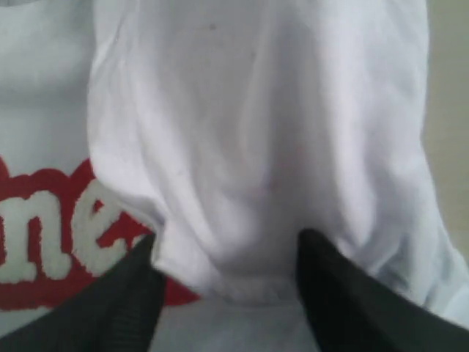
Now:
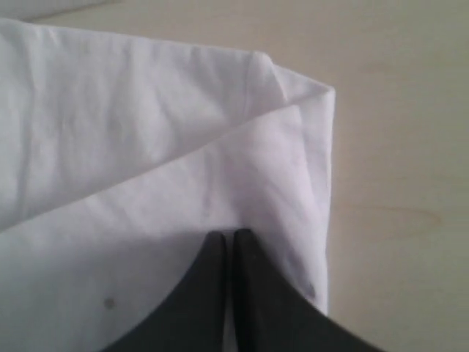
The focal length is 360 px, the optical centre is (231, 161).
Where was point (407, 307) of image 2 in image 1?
out of view
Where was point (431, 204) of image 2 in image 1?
out of view
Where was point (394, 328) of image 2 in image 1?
out of view
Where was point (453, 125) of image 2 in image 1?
out of view
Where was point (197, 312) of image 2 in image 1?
on the gripper
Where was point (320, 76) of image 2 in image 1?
out of view
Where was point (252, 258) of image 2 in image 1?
on the gripper
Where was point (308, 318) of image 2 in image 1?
on the gripper
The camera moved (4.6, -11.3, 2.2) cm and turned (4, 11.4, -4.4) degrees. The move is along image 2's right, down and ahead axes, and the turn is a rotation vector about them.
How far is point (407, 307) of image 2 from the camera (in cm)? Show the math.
Match in image 1: out of view, so can't triangulate
Depth ≈ 11.1 cm
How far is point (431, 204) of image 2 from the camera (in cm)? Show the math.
Match in image 1: out of view, so can't triangulate
Depth ≈ 11.7 cm
